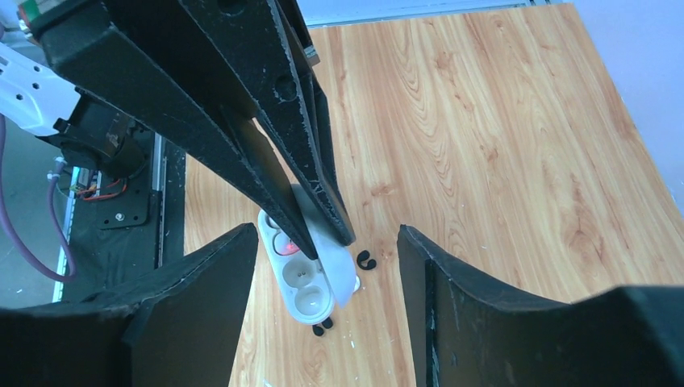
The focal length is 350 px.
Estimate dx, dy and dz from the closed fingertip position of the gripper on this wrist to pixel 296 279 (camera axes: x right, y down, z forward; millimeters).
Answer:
(-15, 25, 22)

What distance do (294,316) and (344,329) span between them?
29.8cm

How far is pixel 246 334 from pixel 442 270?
40.7cm

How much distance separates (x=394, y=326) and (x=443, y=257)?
37.4 centimetres

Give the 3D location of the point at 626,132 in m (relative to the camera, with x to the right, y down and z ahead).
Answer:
(0.454, -0.093, 0.540)

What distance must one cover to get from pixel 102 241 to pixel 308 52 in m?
0.459

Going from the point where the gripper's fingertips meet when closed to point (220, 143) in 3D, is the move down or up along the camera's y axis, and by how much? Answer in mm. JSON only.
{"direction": "up", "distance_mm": 35}

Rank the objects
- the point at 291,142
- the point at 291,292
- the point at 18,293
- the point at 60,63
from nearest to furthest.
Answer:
the point at 60,63 → the point at 291,142 → the point at 291,292 → the point at 18,293

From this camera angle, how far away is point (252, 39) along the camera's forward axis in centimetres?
10.0

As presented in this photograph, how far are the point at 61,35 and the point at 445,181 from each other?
19.03 inches

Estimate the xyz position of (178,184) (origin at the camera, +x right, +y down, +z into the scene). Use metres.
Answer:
(-0.239, -0.011, 0.516)

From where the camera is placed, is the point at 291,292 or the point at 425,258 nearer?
the point at 425,258

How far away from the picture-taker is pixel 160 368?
0.069 metres

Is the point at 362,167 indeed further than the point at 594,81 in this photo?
No

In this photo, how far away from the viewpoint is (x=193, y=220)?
1.603ft

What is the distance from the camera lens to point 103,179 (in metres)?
0.501

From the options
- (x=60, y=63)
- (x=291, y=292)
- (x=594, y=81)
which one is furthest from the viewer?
(x=594, y=81)

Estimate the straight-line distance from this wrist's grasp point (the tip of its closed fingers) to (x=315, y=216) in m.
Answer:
0.013

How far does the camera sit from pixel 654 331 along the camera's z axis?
0.031 metres

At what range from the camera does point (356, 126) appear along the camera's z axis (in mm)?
544

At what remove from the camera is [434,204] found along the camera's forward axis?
0.499m

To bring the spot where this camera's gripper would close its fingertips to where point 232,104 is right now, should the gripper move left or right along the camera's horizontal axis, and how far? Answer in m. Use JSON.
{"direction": "left", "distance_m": 0.038}

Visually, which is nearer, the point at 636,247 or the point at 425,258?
the point at 425,258

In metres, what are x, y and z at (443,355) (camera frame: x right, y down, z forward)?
(0.025, 0.040, 0.083)

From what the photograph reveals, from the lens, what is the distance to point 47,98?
355 mm

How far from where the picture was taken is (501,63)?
59.0 cm

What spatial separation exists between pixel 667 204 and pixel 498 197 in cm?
24.5
